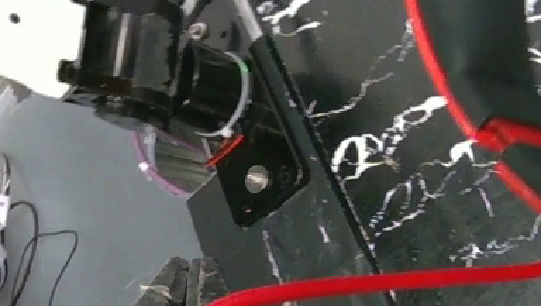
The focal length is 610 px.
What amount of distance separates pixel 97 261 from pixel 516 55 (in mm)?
489

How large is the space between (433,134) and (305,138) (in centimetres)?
9.6

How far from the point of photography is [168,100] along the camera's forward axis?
375 millimetres

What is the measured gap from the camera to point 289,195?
0.421m

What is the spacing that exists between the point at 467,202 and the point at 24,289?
51.0 cm

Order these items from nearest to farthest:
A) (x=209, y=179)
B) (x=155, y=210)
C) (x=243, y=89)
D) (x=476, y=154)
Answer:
(x=476, y=154), (x=243, y=89), (x=209, y=179), (x=155, y=210)

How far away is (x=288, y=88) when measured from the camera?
1.468 ft

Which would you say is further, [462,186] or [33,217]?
[33,217]

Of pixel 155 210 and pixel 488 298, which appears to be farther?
pixel 155 210

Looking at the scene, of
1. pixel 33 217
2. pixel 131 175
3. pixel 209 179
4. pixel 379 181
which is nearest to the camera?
pixel 379 181

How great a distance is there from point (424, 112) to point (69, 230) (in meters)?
0.398

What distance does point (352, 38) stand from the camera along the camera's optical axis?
412 millimetres

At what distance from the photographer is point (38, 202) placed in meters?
0.667

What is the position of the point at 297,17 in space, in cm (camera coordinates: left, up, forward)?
(-1.9, 9.6, 44.8)

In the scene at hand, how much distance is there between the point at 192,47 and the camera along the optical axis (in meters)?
0.420

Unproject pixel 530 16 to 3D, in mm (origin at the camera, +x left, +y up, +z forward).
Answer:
(-135, 71, 336)

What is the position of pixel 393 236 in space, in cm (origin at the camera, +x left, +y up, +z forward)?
(-7.1, -4.9, 36.2)

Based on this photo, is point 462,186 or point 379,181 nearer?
point 462,186

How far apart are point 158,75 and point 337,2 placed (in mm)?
139

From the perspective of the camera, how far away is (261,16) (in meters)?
0.474

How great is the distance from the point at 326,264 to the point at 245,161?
0.102 metres

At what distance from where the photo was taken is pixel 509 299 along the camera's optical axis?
31.2 centimetres

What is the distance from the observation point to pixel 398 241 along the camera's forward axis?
360 mm
